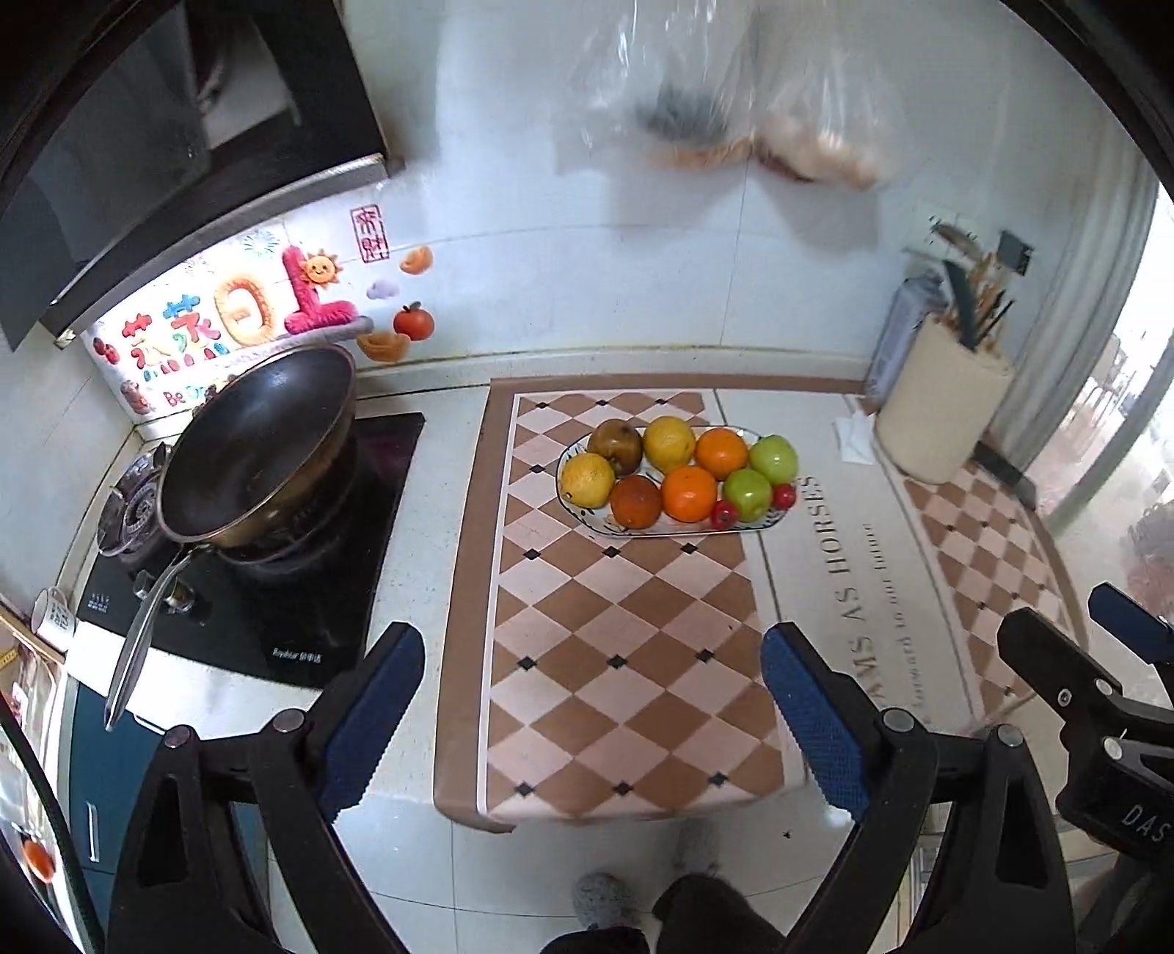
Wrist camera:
Consider two statements: the dark red fruit at 636,501 is to the right of the black stove at 241,609, and the dark red fruit at 636,501 is to the left of the black stove at 241,609. Which statement holds, the second claim or the first claim?
The first claim

Passing an item from the spot of the brown pear at 615,445 to the spot of the wok at 256,448, which image direction does it move: right or left?
Left

If a box is put right beside the brown pear at 615,445 on its right-hand side in the picture, is it horizontally closer to the wok at 256,448 than the brown pear at 615,445 is?
No

If we cropped this photo down to only its right half, would the part of the oval patterned plate at 775,519 still be in it?
Yes

